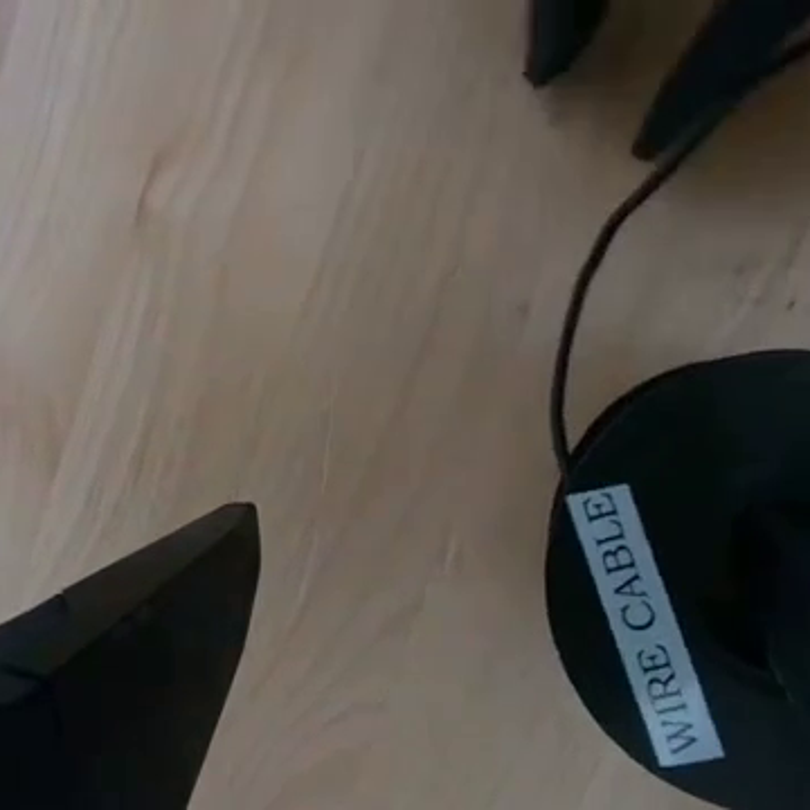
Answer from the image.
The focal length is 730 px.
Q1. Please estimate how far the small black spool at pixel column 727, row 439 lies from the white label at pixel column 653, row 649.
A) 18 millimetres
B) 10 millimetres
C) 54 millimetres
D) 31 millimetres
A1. D

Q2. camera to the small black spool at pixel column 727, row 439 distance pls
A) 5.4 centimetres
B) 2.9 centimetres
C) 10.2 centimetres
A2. C

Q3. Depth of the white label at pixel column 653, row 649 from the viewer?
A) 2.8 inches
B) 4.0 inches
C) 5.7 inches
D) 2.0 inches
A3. B

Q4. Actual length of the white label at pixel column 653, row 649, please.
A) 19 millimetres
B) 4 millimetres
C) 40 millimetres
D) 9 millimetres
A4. C

